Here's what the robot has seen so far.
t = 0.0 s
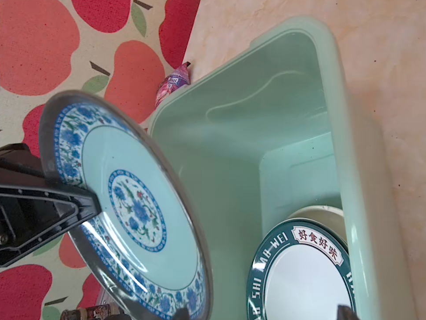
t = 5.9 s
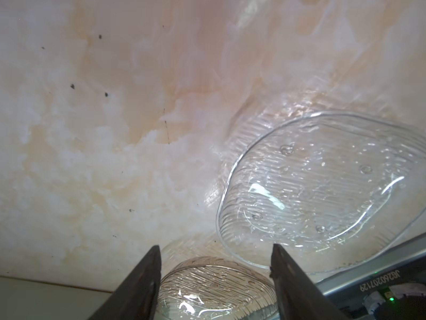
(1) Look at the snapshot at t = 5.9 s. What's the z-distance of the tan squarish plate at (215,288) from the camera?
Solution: 23.2 cm.
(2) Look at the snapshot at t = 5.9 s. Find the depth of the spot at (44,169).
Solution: 15.1 cm.
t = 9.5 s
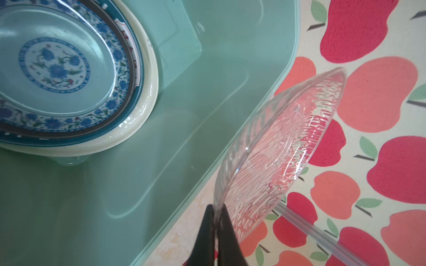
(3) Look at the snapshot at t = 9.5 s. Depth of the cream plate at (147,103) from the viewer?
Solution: 23.0 cm.
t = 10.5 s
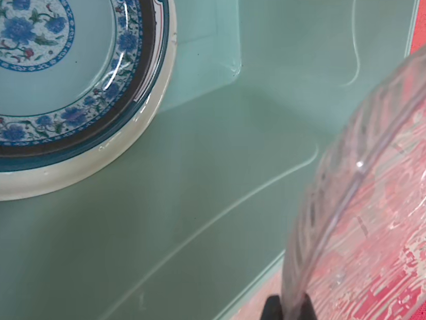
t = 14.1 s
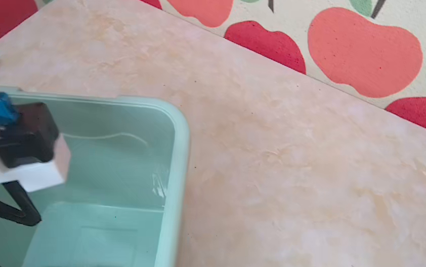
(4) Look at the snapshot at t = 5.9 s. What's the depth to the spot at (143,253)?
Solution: 20.5 cm.
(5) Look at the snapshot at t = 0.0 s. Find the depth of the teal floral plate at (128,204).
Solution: 20.0 cm.
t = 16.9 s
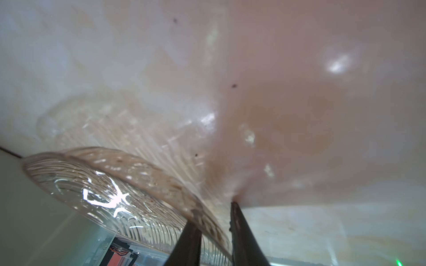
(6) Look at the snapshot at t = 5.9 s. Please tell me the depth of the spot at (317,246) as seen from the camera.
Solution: 18.5 cm.
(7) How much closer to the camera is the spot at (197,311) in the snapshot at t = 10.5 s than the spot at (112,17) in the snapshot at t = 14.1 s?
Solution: 51.8 cm.
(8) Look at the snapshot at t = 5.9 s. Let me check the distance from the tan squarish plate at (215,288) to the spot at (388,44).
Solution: 26.9 cm.
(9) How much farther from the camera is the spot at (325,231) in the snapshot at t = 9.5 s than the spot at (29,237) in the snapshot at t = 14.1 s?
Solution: 11.7 cm.
